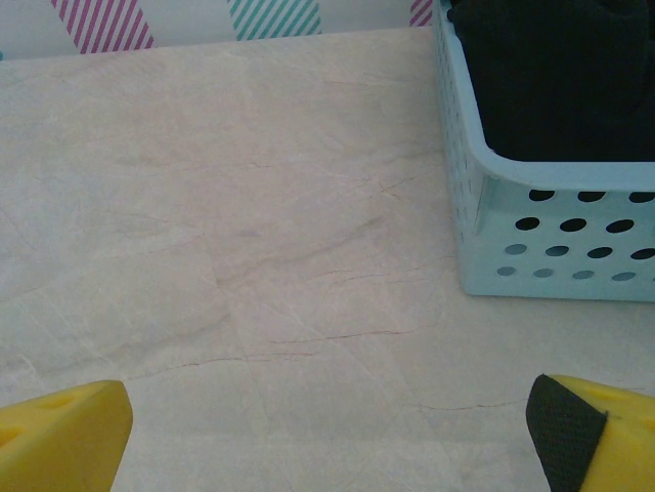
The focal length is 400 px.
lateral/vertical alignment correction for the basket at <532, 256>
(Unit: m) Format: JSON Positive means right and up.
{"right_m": 0.080, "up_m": 0.001}

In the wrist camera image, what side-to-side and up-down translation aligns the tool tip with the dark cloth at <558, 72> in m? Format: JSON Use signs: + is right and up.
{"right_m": 0.087, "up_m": 0.065}

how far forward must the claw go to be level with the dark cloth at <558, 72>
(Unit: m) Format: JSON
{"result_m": 0.097}

